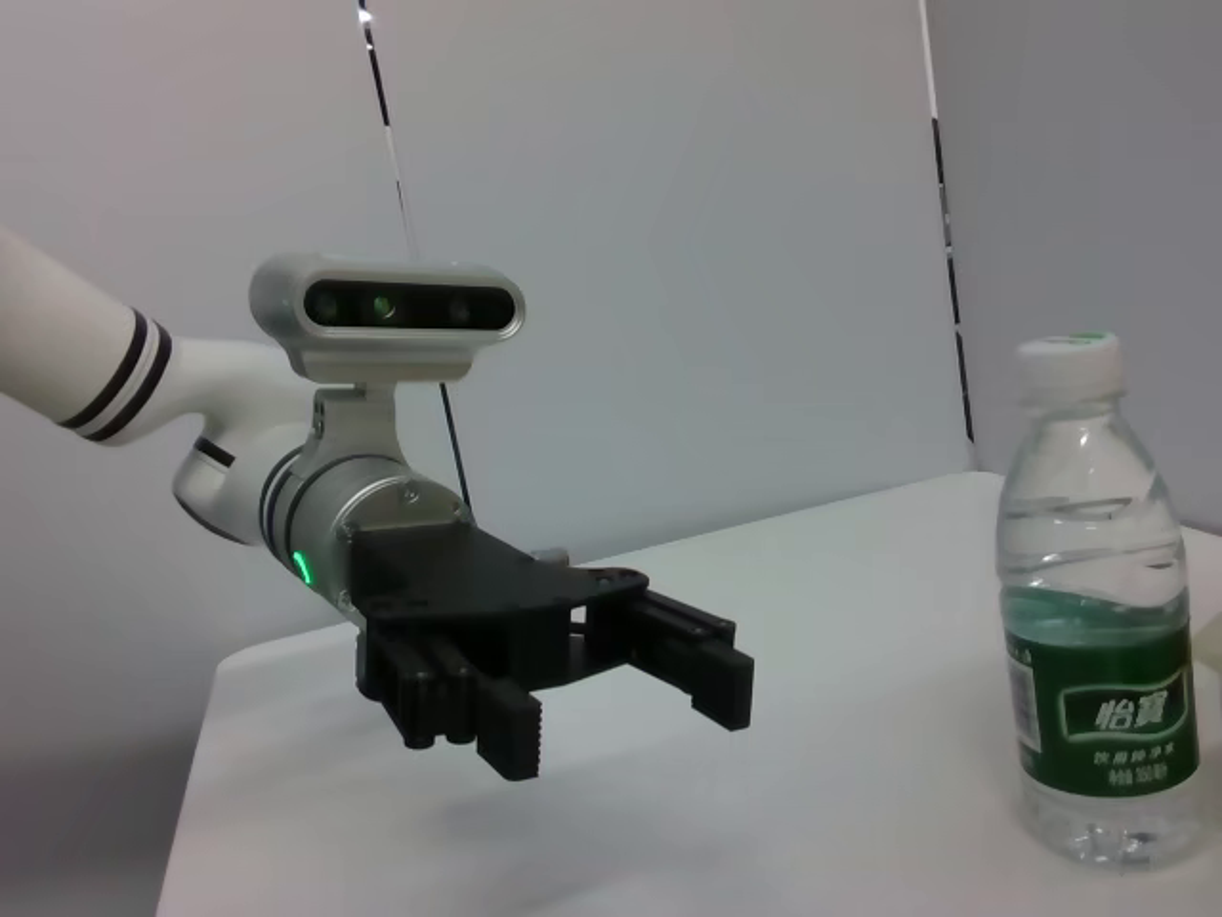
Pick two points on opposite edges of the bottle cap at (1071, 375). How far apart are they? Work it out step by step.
True size ~ 2.1 cm
Opposite edges: (1067, 336), (1075, 401)
Size in pixels = sqrt((1075 - 1067)**2 + (401 - 336)**2) = 65 px
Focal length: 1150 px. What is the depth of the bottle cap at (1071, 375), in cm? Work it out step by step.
Depth = focal length * true size / size in pixels = 1150 * 2.1 / 65 = 37.2 cm
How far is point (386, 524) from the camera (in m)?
0.41
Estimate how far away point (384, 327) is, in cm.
40.1
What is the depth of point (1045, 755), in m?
0.39
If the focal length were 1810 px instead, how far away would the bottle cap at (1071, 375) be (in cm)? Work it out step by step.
Depth = focal length * true size / size in pixels = 1810 * 2.1 / 65 = 58.5 cm
